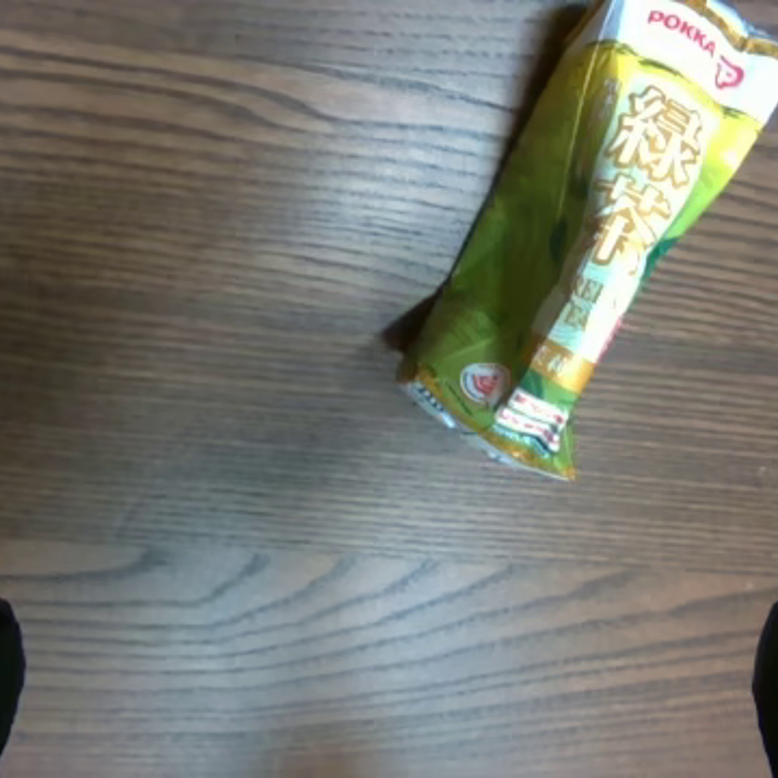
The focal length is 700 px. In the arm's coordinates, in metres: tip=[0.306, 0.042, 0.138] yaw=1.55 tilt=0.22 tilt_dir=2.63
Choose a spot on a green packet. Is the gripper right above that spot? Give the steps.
Green packet: at (673, 76)
Where the gripper would land: (328, 377)
Gap right in the picture: about 0.083 m
Gap up in the picture: about 0.089 m
Picture right, in the arm's axes = (cos(yaw), sin(yaw)) = (cos(1.55), sin(1.55)) = (0.021, 1.000)
Picture up, in the arm's axes = (-sin(yaw), cos(yaw)) = (-1.000, 0.021)
Move = gap right * picture right + gap up * picture up = 0.083 * (0.021, 1.000) + 0.089 * (-1.000, 0.021) = (-0.087, 0.085) m
Target = tip + move = (0.306, 0.042) + (-0.087, 0.085) = (0.219, 0.127) m
Distance to move = sqrt((-0.087)^2 + 0.085^2) = 0.122 m
Lined up (within 0.02 m)? 0.122 >= 0.02, so no
